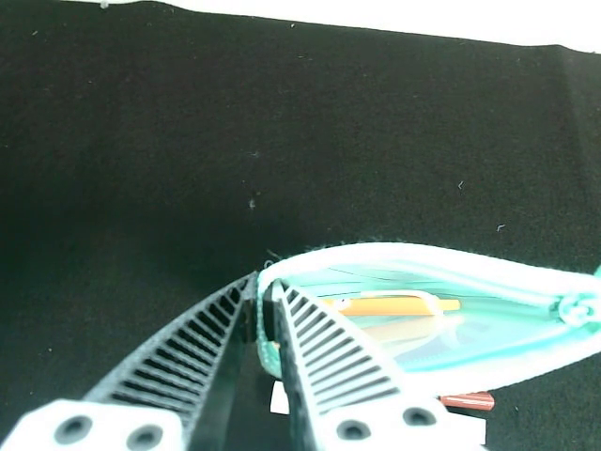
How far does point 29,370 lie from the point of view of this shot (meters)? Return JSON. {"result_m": 0.279}
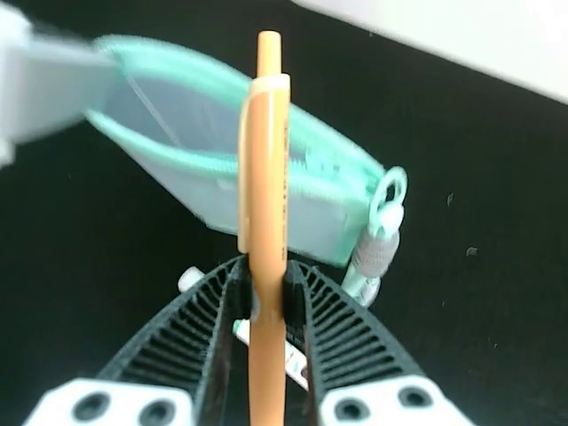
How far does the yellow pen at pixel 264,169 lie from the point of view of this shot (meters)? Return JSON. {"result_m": 0.125}
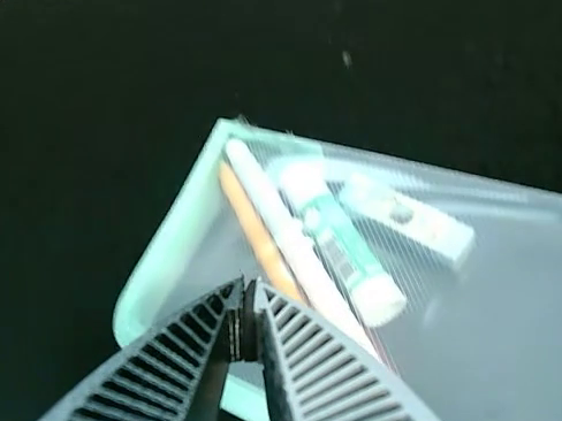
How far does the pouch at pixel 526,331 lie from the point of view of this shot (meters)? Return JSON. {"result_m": 0.207}
